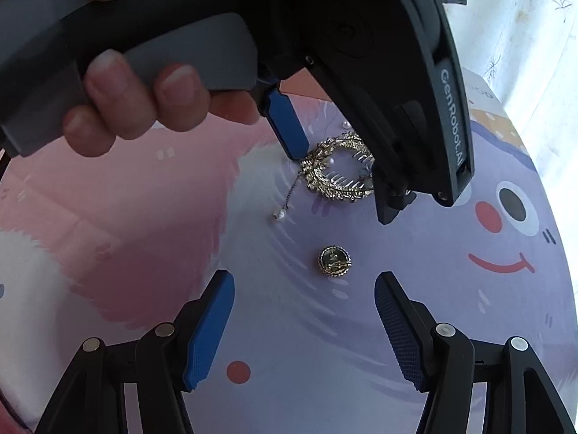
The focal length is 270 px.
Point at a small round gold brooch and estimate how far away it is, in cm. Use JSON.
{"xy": [335, 260], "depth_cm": 16.2}
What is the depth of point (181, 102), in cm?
6.6
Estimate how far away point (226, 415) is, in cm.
10.6
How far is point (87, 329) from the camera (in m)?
0.11
